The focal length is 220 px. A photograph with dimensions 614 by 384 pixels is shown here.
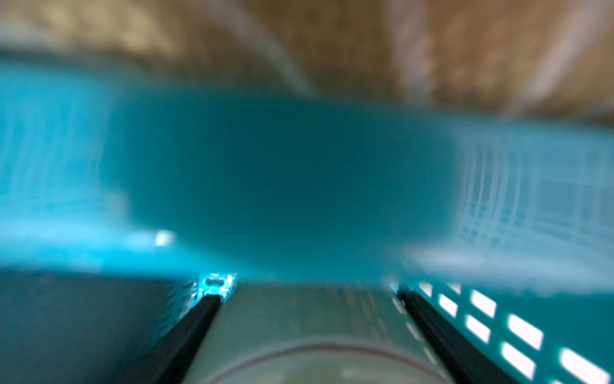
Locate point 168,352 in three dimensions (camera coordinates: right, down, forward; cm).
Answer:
(-4.1, 4.5, 6.3)

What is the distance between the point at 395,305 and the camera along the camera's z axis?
0.083 metres

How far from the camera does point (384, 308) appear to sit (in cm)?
7.8

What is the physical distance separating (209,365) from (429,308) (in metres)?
0.075

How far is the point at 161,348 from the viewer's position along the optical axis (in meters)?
0.065

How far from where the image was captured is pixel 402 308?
83 millimetres

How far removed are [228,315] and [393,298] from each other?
6.3cm

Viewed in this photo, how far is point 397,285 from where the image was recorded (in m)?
0.091

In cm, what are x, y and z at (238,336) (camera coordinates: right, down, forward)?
(-2.1, 4.1, 6.4)

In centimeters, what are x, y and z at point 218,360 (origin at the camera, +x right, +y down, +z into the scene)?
(-2.5, 4.4, 6.0)

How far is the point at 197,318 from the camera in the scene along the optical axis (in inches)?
2.98

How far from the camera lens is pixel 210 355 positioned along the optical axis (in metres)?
0.063

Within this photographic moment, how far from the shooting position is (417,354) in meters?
0.062

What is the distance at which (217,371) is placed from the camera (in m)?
0.057

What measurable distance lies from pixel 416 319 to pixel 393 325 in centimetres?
1.2
